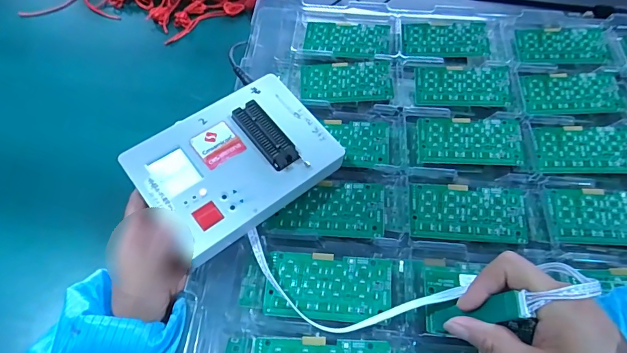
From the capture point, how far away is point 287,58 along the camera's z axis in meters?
0.435

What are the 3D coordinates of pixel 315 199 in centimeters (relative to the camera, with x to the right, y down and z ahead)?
(0.2, 1.9, 33.7)

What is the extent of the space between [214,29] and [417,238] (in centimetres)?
43.5

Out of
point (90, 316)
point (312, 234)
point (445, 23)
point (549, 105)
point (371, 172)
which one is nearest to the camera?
point (90, 316)

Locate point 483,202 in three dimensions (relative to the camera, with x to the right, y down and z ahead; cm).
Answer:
(14.4, 2.2, 33.4)

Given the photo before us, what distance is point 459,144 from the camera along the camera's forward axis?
0.370 m

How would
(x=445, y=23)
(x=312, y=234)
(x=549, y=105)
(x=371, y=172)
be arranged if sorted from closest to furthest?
(x=312, y=234) < (x=371, y=172) < (x=549, y=105) < (x=445, y=23)

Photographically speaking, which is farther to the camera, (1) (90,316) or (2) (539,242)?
(2) (539,242)

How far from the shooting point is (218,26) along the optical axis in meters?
0.586

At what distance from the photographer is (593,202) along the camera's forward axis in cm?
33.4

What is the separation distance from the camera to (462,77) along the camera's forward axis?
0.412m

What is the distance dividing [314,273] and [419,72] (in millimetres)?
243

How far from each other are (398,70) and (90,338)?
0.357 metres

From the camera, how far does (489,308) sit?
244 millimetres

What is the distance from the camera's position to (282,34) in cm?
44.9

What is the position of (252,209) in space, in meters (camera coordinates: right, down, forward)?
(-0.045, 0.025, 0.296)

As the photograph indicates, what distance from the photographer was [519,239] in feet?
1.050

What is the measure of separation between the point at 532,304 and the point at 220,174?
22.5cm

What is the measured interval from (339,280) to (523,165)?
20.1 cm

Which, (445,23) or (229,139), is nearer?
(229,139)

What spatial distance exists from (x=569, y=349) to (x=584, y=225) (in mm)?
157

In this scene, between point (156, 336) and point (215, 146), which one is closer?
point (156, 336)

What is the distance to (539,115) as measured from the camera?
0.383 metres
